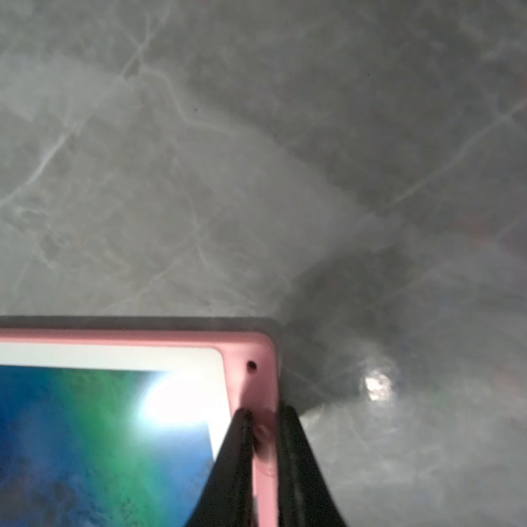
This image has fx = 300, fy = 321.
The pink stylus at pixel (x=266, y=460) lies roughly 1.4 cm from the fingertips.
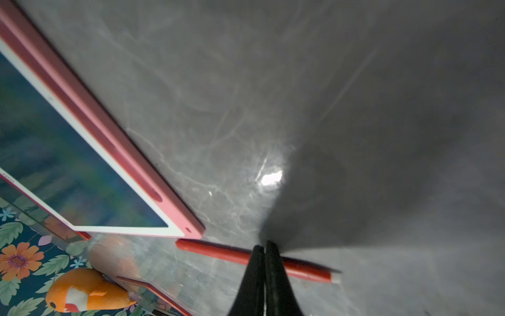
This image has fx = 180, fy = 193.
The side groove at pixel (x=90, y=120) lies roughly 10.3 cm from the fingertips.
